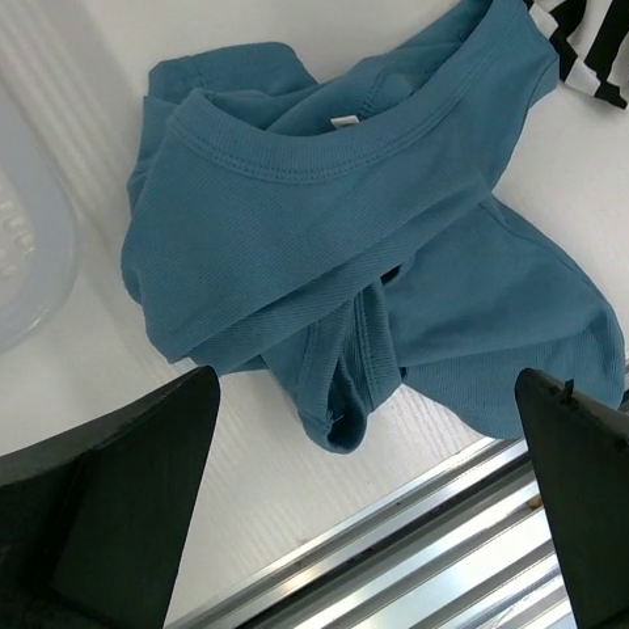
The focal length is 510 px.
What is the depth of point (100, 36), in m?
0.26
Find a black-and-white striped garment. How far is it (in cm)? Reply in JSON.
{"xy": [628, 51], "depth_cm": 29.3}
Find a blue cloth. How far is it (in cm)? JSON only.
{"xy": [351, 261], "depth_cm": 22.0}
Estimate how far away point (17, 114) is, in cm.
25.6
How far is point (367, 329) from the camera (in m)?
0.26
